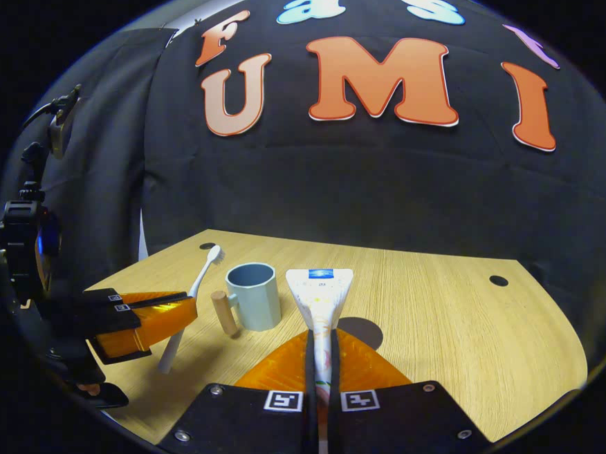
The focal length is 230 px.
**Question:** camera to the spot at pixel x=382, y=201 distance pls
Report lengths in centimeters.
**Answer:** 54.1 cm.

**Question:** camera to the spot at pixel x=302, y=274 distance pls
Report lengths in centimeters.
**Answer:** 17.1 cm.

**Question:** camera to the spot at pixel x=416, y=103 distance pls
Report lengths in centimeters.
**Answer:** 38.5 cm.

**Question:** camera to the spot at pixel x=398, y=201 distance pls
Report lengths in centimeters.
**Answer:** 52.4 cm.

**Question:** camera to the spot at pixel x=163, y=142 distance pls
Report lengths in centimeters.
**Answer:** 74.0 cm.

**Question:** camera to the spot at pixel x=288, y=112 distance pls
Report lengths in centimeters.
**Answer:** 53.0 cm.

